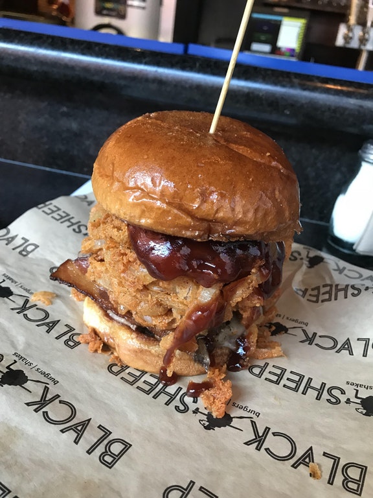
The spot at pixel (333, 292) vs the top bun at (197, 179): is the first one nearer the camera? no
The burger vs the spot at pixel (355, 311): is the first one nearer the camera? yes
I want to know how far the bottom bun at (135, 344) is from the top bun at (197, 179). 0.104 m
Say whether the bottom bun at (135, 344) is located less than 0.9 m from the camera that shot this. yes
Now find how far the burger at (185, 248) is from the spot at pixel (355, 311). 0.149 m
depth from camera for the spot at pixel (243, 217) 0.356 m
